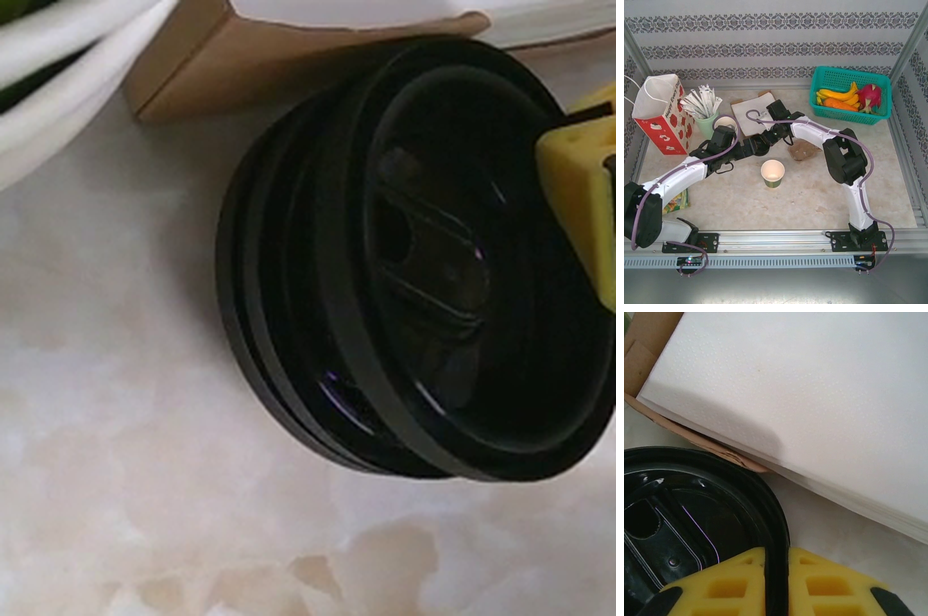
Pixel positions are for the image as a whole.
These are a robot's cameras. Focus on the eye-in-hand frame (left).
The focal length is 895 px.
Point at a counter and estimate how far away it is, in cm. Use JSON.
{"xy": [59, 503], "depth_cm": 18.6}
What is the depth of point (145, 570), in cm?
19.2
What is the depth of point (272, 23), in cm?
16.3
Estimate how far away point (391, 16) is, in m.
0.189
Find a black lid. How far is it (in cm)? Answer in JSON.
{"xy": [434, 288], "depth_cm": 19.9}
